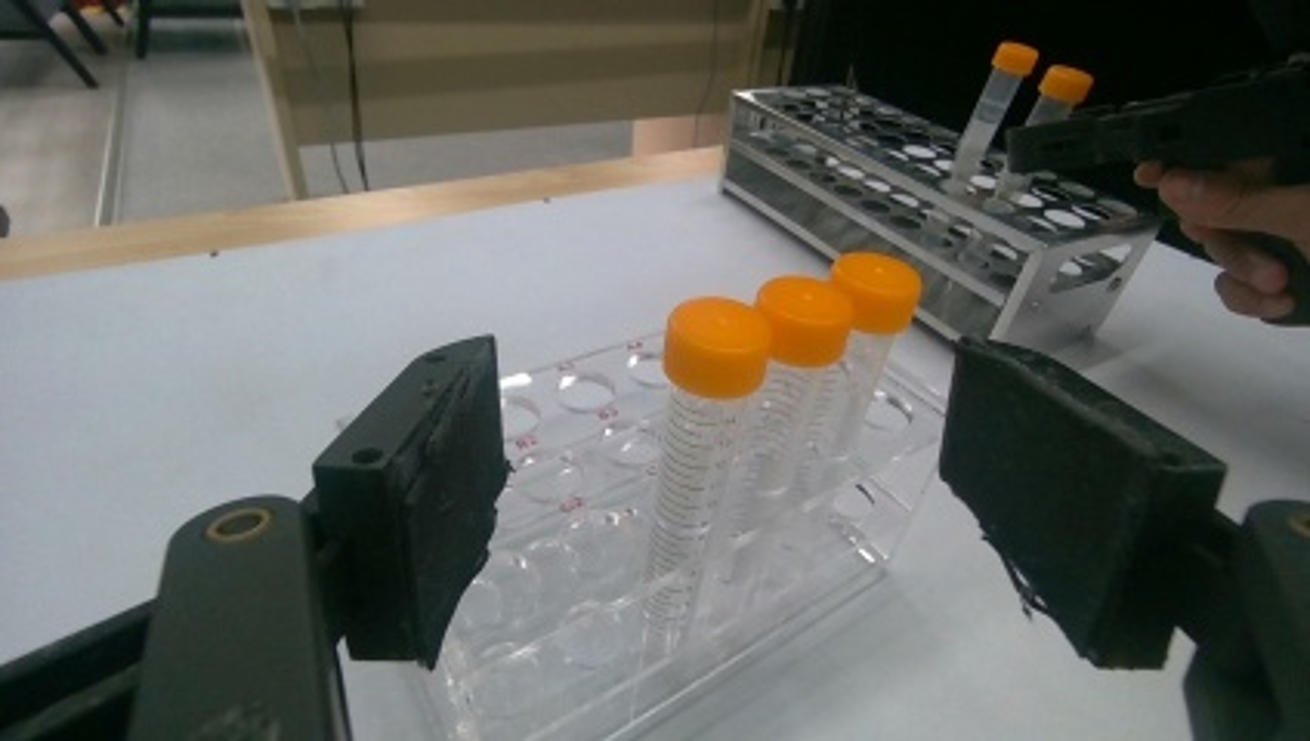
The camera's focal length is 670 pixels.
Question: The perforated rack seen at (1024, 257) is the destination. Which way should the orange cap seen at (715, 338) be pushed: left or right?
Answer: Right

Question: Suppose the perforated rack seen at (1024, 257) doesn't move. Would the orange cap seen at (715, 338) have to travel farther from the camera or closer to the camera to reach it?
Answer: Farther

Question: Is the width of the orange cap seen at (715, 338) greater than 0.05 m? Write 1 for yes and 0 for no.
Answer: 0

